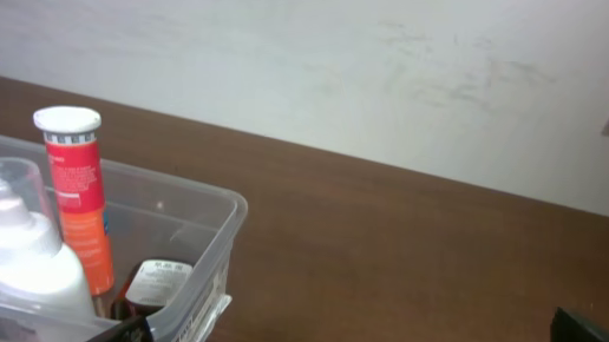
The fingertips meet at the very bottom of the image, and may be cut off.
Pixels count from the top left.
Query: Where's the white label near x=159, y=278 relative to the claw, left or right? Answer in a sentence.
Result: That's left.
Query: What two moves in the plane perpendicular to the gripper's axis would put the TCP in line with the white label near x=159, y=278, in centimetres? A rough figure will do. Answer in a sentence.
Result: It's 12 cm left and 9 cm down.
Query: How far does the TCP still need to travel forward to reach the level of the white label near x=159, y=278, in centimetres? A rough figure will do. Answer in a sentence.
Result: I'd say 14 cm.
